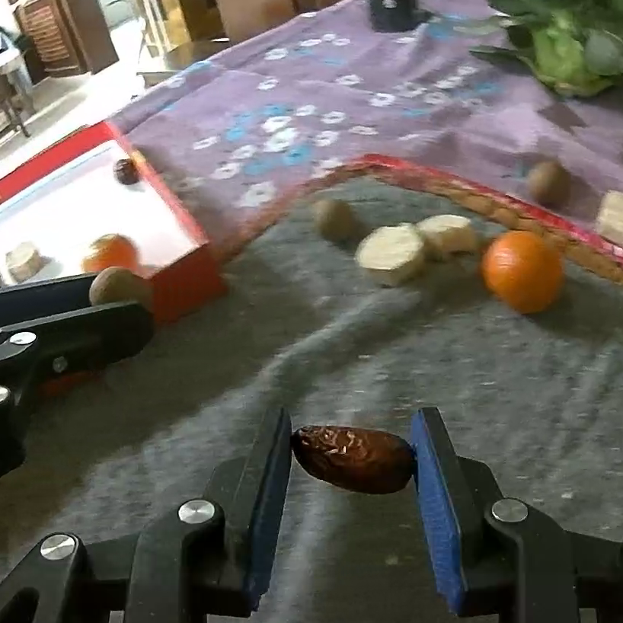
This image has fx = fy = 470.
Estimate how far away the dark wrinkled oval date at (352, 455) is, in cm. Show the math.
Actual size ≈ 1.6 cm
Opposite edges: (348, 491), (356, 427)
Size in pixels = √((356 − 348)² + (491 − 427)²) = 64 px
Distance = focal length × actual size ÷ size in pixels = 470 × 1.6 ÷ 64 = 11.8 cm
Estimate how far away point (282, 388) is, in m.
0.194
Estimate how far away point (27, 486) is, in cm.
17.2
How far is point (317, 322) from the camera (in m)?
0.215
